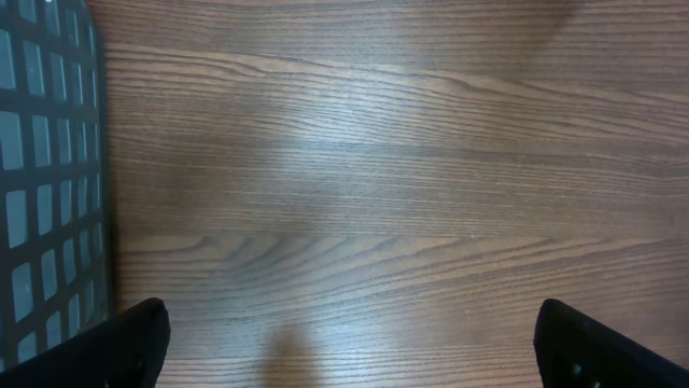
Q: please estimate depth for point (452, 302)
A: About 0.369 meters.
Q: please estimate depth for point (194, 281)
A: About 0.322 meters.
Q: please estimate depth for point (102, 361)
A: About 0.072 meters.
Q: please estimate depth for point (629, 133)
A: About 0.378 meters.
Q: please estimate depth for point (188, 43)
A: About 0.294 meters.
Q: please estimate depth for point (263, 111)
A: About 0.311 meters.
